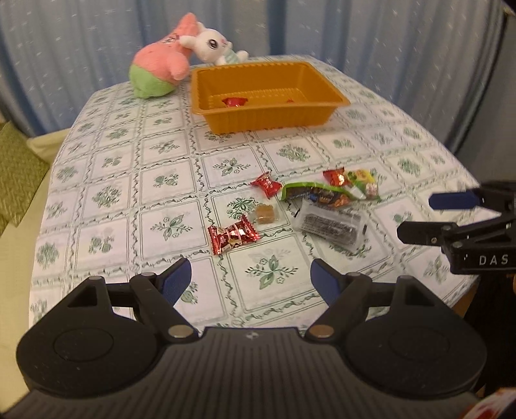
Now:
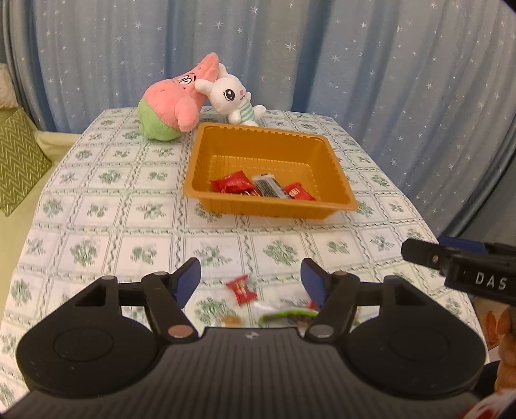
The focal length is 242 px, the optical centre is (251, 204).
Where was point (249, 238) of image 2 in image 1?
[261, 147]
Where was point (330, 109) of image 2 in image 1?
[306, 48]
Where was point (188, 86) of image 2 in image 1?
[173, 44]
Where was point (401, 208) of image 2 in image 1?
[392, 113]
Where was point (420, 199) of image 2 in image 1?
hidden
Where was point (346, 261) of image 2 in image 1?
[353, 152]
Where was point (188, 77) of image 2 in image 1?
[170, 38]
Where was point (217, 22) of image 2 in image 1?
out of view
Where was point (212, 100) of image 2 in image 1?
[197, 51]
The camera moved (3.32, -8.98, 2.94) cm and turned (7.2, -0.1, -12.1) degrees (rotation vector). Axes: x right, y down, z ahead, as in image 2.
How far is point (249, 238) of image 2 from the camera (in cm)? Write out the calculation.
In image 1: (261, 147)
Lens distortion: small
Corrected for the turn = (261, 147) rotated by (-7.2, 0.1, 12.1) degrees = (270, 181)
Disparity in y = 181 - 238 = -57 px
Pixels from centre = 181 - 204 = -23 px
Depth = (focal length × move down - pixels from centre × move ahead) / disparity = (242 × (-8.98) - (-23) × 2.94) / (-57) = (-2173.16 - (-67.62)) / (-57) = -2105.54 / (-57) = 36.9 cm
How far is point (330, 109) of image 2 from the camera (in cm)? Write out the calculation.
In image 1: (306, 48)
Lens distortion: too large to triangulate
Depth by eye ≈ 80.2 cm
